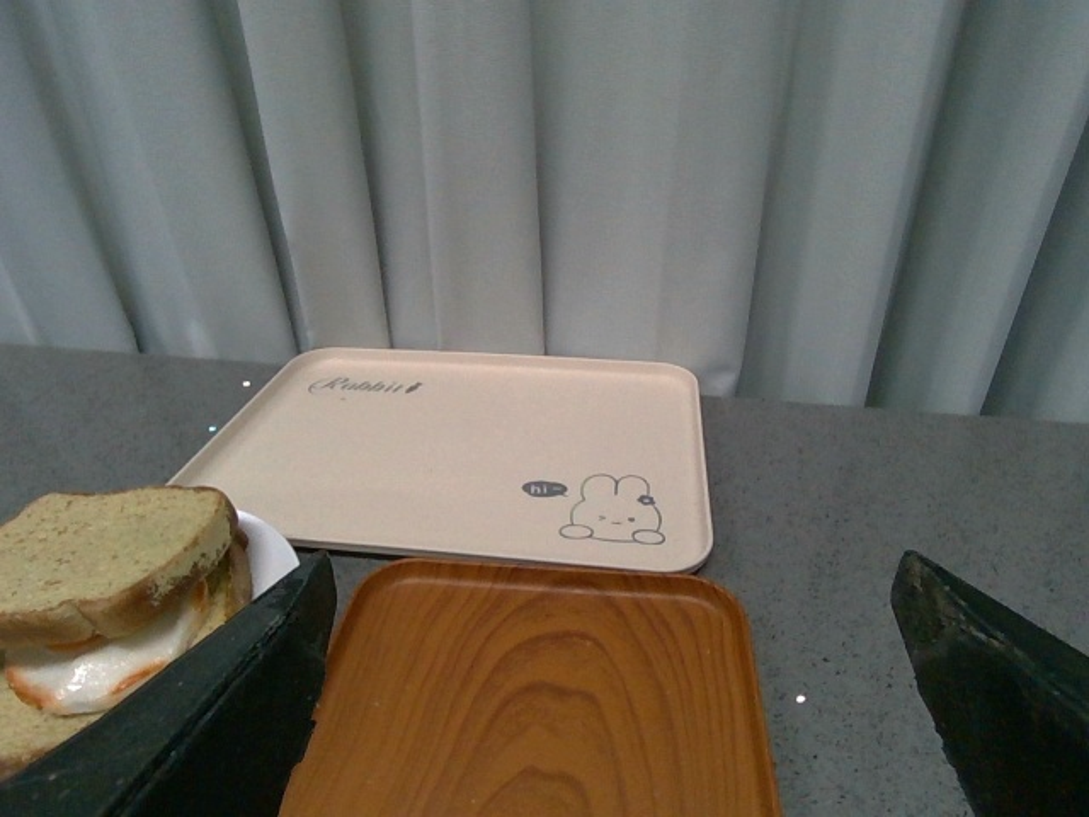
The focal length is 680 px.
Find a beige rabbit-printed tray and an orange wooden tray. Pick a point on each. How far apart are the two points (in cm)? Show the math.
Beige rabbit-printed tray: pixel (562, 460), depth ≈ 51.0 cm
Orange wooden tray: pixel (494, 688), depth ≈ 34.2 cm
Gap across the image ≈ 11.1 cm
Depth gap = 51.0 − 34.2 = 16.8 cm
Straight-line distance = √(gap across the image² + depth gap²) = √(11.1² + 16.8²) = 20.1 cm
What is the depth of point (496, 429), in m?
0.547
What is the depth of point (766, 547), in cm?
43.2
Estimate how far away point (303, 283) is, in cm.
60.3
